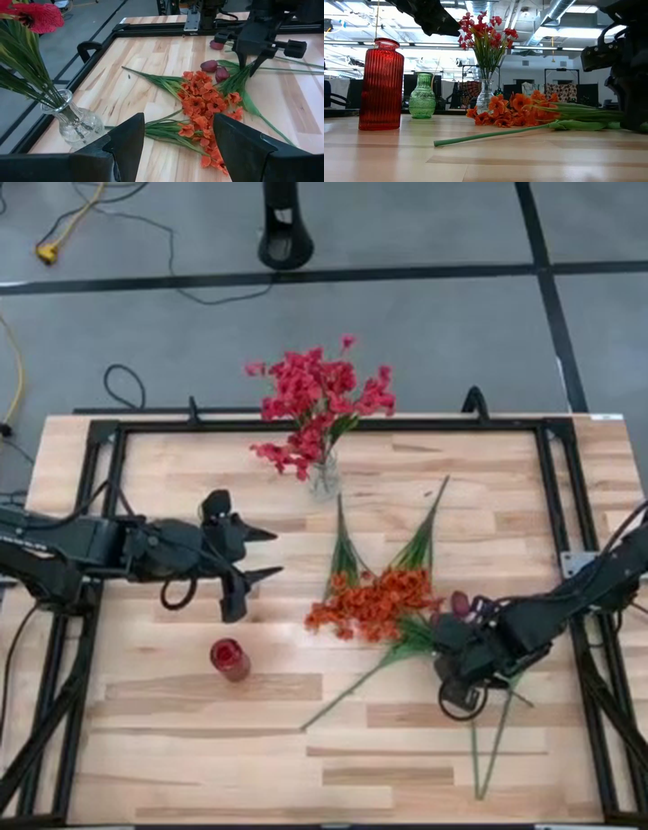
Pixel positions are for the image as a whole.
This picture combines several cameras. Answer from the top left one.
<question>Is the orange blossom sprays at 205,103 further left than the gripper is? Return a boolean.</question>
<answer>False</answer>
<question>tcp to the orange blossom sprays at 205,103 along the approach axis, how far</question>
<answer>21.1cm</answer>
